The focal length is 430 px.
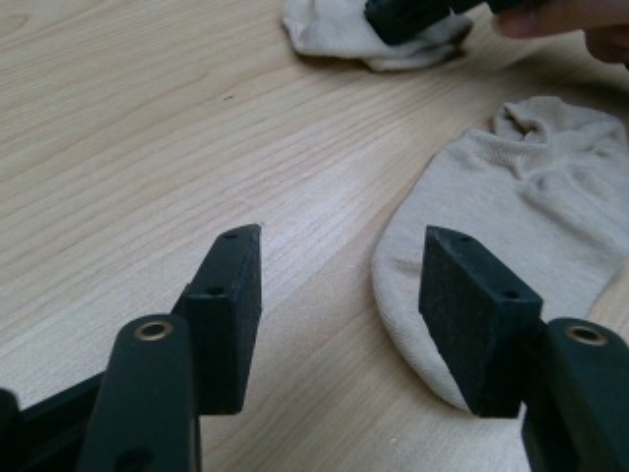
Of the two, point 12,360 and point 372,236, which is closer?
point 12,360

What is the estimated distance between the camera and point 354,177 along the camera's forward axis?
0.188 meters

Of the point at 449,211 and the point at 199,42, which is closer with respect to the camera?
the point at 449,211

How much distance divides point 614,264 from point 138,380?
186mm

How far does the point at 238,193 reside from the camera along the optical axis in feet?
0.570

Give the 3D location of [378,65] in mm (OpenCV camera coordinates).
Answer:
(34, -91, 230)

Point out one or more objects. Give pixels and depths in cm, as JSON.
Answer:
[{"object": "flat sock", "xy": [514, 227], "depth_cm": 18.3}, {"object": "crumpled sock", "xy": [356, 34], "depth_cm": 22.4}]

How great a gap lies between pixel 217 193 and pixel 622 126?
21.0 centimetres

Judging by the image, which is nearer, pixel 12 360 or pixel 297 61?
pixel 12 360

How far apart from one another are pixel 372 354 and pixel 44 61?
20.5 centimetres

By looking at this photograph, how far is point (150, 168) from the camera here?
0.573ft

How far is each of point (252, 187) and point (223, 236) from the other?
8.3 cm

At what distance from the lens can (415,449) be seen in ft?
0.422

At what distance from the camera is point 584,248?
18.0 cm

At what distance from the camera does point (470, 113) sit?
22.4cm

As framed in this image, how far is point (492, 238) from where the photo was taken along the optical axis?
6.98 inches

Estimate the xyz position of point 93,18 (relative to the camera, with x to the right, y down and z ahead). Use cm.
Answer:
(-12.1, -11.8, 22.7)

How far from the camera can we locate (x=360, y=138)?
0.202 m
